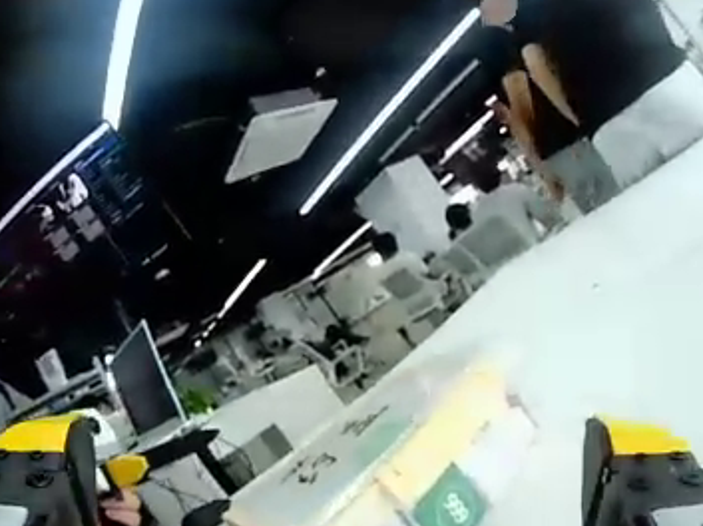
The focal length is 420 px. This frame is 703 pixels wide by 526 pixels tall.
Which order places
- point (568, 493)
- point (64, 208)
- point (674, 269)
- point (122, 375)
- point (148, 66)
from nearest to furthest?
point (568, 493)
point (674, 269)
point (64, 208)
point (122, 375)
point (148, 66)

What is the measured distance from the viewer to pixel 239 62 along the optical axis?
107.60 inches

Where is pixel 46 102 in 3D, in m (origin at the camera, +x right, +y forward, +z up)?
(-1.851, 1.931, 0.946)

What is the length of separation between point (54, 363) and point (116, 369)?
3558mm

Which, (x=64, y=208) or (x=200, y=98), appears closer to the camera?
(x=64, y=208)

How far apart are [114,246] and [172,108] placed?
228.4 centimetres

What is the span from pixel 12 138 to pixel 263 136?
2057 mm

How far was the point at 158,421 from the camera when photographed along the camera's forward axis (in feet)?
2.78

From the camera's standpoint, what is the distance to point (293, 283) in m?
5.43

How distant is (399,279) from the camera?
3.64 meters

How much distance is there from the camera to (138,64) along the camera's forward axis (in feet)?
7.21

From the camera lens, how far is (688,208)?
0.46 metres

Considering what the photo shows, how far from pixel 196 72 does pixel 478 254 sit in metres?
2.30

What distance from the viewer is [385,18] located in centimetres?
308.1

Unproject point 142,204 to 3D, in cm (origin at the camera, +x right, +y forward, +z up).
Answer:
(-47.9, 87.7, 13.0)

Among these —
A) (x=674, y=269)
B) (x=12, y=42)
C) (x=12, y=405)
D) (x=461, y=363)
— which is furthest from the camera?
(x=12, y=405)

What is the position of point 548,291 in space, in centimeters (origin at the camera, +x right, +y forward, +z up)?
(33.3, 65.8, -5.2)

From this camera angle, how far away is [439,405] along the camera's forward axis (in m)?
0.26

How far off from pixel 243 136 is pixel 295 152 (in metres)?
0.84

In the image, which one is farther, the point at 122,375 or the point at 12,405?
the point at 12,405

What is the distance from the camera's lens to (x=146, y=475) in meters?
0.39

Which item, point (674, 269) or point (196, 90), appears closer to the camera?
point (674, 269)

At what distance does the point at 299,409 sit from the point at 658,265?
197.4cm
